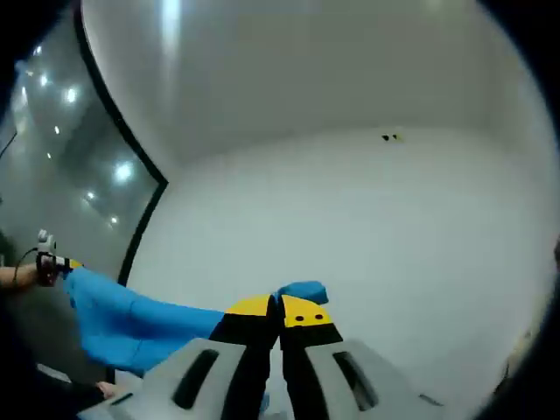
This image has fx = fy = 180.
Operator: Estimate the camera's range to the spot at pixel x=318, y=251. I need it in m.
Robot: Roughly 0.666 m.
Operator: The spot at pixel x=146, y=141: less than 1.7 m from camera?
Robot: yes
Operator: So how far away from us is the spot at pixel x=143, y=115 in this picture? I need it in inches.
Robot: Close to 37.6 in.
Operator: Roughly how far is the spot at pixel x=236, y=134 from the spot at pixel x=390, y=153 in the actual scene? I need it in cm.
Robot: Roughly 102.9 cm in a straight line.
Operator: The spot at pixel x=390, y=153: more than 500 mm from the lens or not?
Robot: yes
